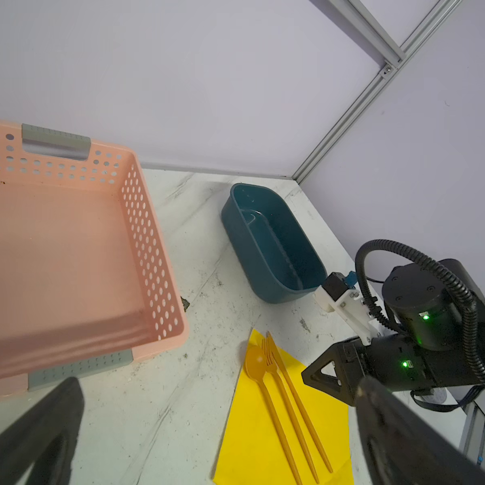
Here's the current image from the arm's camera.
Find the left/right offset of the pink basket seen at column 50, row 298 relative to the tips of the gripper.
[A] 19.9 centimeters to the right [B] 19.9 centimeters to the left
B

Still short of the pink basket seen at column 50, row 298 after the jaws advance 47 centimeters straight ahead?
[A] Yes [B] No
B

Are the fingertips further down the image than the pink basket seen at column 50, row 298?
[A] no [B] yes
B

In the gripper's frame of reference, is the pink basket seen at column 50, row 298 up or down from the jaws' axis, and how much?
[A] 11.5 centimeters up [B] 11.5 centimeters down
B

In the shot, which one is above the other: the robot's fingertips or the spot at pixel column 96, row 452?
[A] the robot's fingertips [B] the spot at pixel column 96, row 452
A

